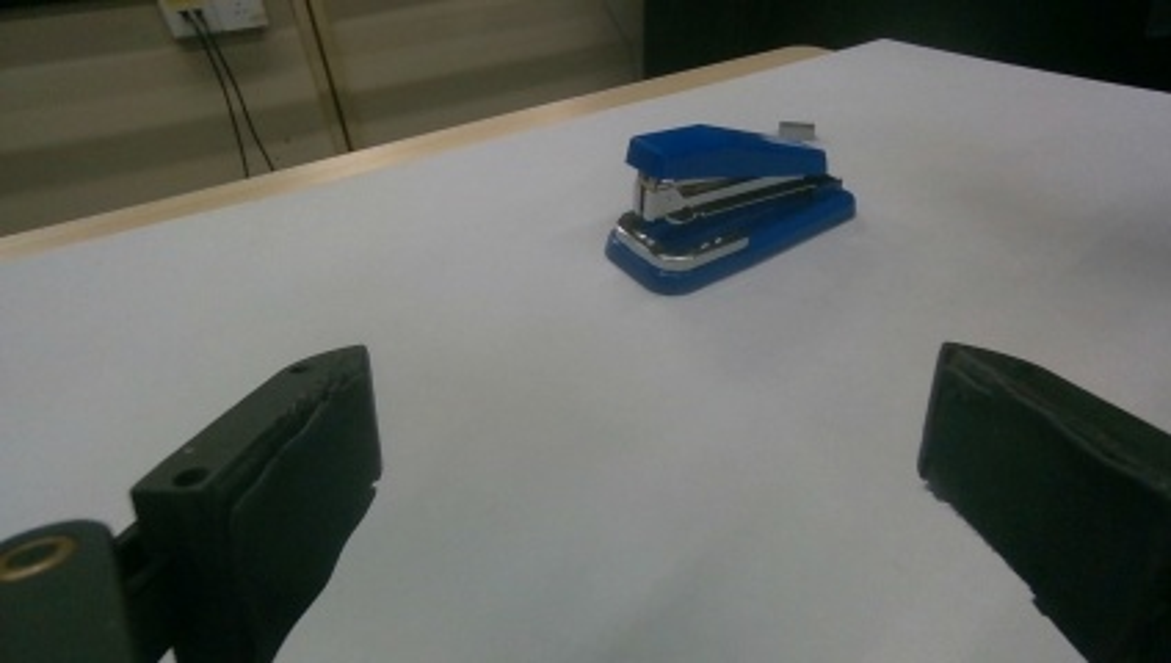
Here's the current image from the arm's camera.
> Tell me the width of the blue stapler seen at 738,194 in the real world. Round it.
3 inches
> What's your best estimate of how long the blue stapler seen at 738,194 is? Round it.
4 inches
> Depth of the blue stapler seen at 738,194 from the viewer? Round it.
11 inches
